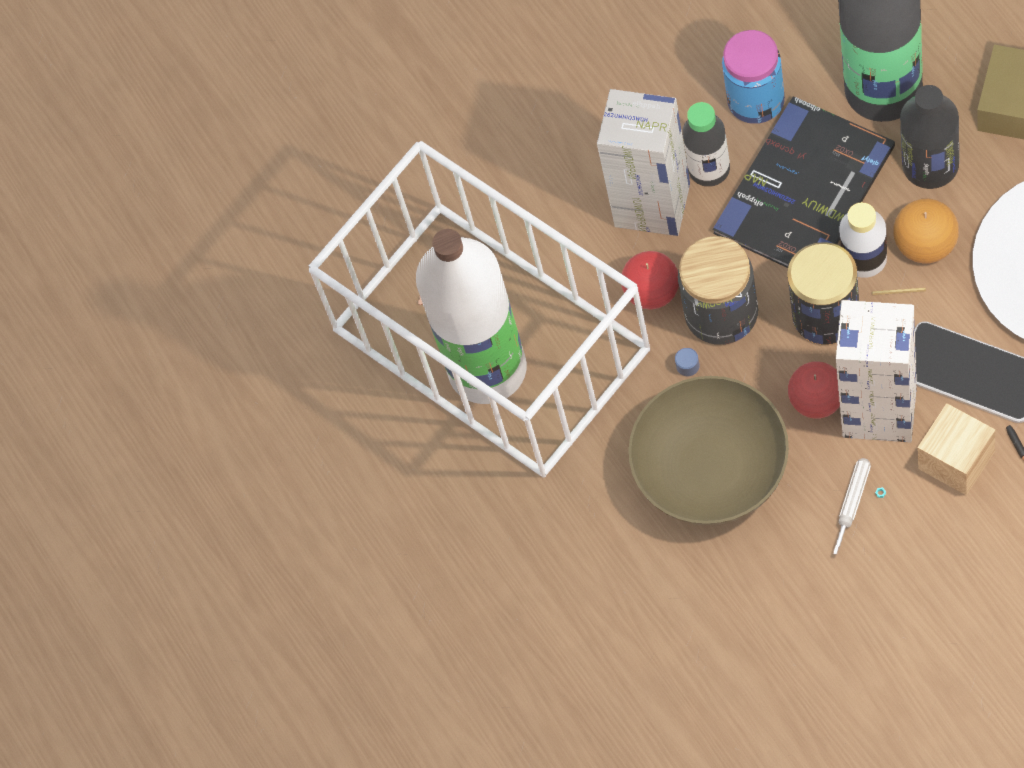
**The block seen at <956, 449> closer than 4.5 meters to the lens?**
yes

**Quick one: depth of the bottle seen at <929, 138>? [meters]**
3.59

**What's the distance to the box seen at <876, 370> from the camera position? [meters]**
3.41

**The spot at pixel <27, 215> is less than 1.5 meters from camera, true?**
no

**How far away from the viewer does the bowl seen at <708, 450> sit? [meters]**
3.59

